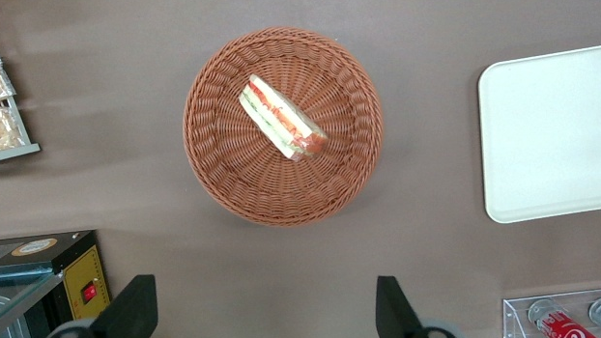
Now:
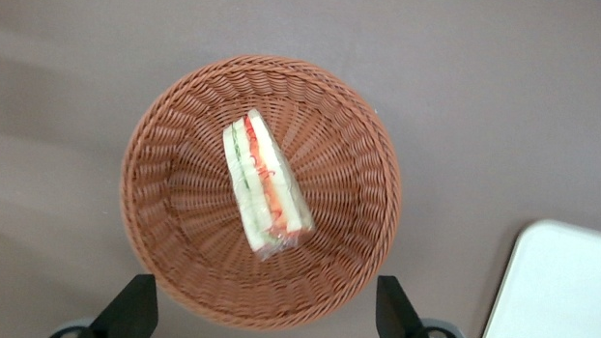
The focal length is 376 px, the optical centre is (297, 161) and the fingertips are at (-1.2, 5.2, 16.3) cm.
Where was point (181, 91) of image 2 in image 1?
[200, 83]
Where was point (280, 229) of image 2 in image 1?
[299, 138]
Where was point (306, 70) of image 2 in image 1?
[274, 32]
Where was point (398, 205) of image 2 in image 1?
[375, 95]
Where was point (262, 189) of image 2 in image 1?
[278, 121]
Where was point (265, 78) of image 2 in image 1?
[250, 50]
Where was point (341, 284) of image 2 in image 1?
[361, 166]
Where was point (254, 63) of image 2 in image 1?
[238, 43]
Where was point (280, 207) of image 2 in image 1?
[294, 126]
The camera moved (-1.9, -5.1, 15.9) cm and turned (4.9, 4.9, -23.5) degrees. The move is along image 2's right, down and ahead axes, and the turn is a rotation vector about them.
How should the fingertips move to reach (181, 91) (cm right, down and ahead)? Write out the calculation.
In image 1: (200, 83)
Lens distortion: small, but the point shifts too little to triangulate reliably
Estimated depth ≈ 37.3 cm
Right of the camera = (x - centre x) × depth / focal length = (181 - 297) × 37.3 / 376 = -11.5 cm
Down from the camera = (y - centre y) × depth / focal length = (91 - 161) × 37.3 / 376 = -6.9 cm
Offset = (right, down, depth) - fingertips = (-11.5, -6.9, 37.3) - (-1.2, 5.2, 16.3) = (-10.3, -12.1, 21.0) cm
Would closing now pinch that exact spot? no
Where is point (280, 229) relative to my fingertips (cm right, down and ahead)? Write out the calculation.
In image 1: (299, 138)
Lens distortion: small
Corrected for the turn = (299, 138) rotated by (-4.9, -4.9, 23.5) degrees = (270, 165)
Disparity in y = 165 - 229 = -64 px
Pixels from centre = 165 - 161 = 4 px
Depth = (focal length × move down - pixels from centre × move ahead) / disparity = (376 × (-5.1) - 4 × 15.9) / (-64) = (-1917.6 - 63.6) / (-64) = -1981.2 / (-64) = 31.0 cm
Right of the camera = (x - centre x) × depth / focal length = (280 - 297) × 31.0 / 376 = -1.4 cm
Down from the camera = (y - centre y) × depth / focal length = (229 - 161) × 31.0 / 376 = 5.6 cm
Offset = (right, down, depth) - fingertips = (-1.4, 5.6, 31.0) - (-1.2, 5.2, 16.3) = (-0.2, 0.4, 14.7) cm
Would closing now pinch that exact spot? no
